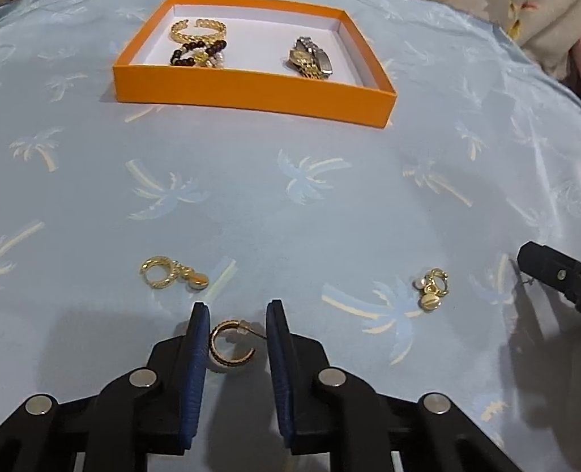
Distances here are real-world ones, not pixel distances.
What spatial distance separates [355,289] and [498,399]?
0.092m

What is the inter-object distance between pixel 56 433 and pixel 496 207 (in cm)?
27.0

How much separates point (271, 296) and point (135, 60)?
222mm

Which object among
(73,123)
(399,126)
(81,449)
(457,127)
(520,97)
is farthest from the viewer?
(520,97)

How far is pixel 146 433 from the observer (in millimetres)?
64

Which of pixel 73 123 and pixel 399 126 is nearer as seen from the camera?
pixel 73 123

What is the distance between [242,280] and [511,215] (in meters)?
0.202

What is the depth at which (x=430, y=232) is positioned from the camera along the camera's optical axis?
19.1 cm

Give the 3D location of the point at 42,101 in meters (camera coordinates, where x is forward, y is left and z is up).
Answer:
(0.209, 0.193, 0.107)

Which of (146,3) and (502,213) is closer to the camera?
(502,213)

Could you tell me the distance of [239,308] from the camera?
13.9cm

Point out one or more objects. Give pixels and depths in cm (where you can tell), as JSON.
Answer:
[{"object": "watch", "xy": [308, 58], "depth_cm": 28.7}, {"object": "bead bracelet", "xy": [196, 53]}, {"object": "orange tray", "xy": [252, 96], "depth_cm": 22.7}, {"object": "gold charm earring", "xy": [171, 276], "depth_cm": 13.8}, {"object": "gold hoop earring", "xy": [230, 345]}]

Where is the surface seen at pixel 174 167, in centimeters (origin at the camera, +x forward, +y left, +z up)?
(18.5, 6.4, 3.8)

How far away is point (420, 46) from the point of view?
378 millimetres

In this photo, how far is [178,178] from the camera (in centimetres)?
18.0

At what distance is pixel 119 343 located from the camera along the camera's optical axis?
11.8 cm

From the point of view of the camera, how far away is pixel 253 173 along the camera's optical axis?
0.193m

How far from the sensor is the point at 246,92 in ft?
0.737
